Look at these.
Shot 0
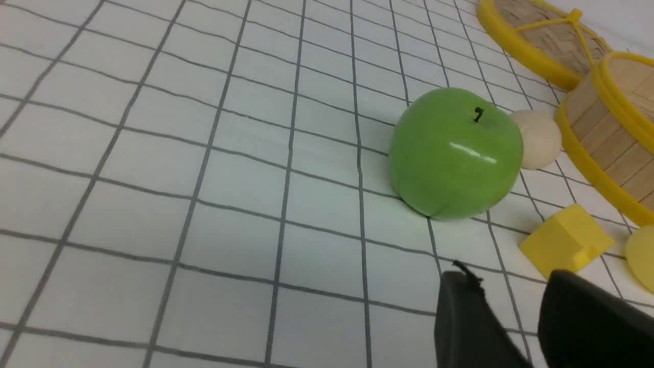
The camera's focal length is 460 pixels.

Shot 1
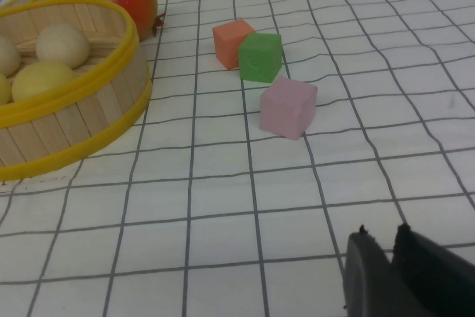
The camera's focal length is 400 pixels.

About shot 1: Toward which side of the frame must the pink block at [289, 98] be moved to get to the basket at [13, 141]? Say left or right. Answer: Left
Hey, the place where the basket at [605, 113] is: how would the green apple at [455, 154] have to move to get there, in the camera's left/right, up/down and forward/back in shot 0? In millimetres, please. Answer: Right by 164 mm, up by 46 mm and forward by 144 mm
